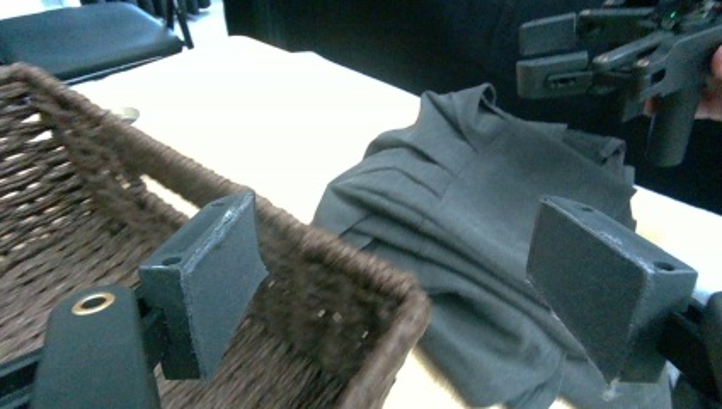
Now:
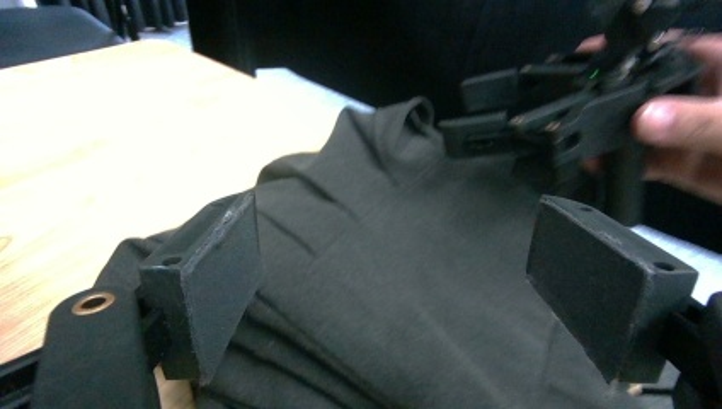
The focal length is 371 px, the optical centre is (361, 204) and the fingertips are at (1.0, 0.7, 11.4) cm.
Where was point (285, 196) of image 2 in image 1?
[403, 159]
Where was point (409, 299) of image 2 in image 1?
[500, 227]
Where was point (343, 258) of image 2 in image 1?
[455, 200]
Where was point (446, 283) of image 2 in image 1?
[523, 217]
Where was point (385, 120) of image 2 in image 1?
[462, 101]
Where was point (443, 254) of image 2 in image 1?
[518, 198]
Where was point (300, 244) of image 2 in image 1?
[429, 190]
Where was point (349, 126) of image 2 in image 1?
[432, 107]
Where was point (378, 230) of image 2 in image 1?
[470, 183]
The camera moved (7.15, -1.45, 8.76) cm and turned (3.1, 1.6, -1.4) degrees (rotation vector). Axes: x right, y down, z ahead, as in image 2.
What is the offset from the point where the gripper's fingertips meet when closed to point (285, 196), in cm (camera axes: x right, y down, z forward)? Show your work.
In image 1: (403, 159)
Lens distortion: small
Corrected for the turn = (403, 159) rotated by (-3.1, -1.6, 1.4) degrees = (393, 180)
Shift in x = 393 - 285 = 108 px
Pixels from centre = 393 - 361 = 32 px
Depth = (focal length * move right - pixels from centre * move ahead) / shift = (371 * 7.15 - 32 * 8.76) / 108 = (2652.65 - 280.32) / 108 = 2372.33 / 108 = 22.0 cm
Right of the camera = (x - centre x) * depth / focal length = (285 - 361) * 22.0 / 371 = -4.5 cm
Down from the camera = (y - centre y) * depth / focal length = (196 - 204) * 22.0 / 371 = -0.5 cm
Offset = (right, down, depth) - fingertips = (-4.5, -0.5, 22.0) - (1.0, 0.7, 11.4) = (-5.5, -1.2, 10.6) cm
Would closing now pinch that exact spot? no
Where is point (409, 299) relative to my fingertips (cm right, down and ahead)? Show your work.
In image 1: (500, 227)
Lens distortion: small
Corrected for the turn = (500, 227) rotated by (-3.1, -1.6, 1.4) degrees = (488, 250)
Shift in x = 488 - 409 = 79 px
Pixels from centre = 488 - 361 = 127 px
Depth = (focal length * move right - pixels from centre * move ahead) / shift = (371 * 7.15 - 127 * 8.76) / 79 = (2652.65 - 1112.52) / 79 = 1540.13 / 79 = 19.5 cm
Right of the camera = (x - centre x) * depth / focal length = (409 - 361) * 19.5 / 371 = 2.5 cm
Down from the camera = (y - centre y) * depth / focal length = (299 - 204) * 19.5 / 371 = 5.0 cm
Offset = (right, down, depth) - fingertips = (2.5, 5.0, 19.5) - (1.0, 0.7, 11.4) = (1.5, 4.3, 8.1) cm
Would closing now pinch that exact spot? no
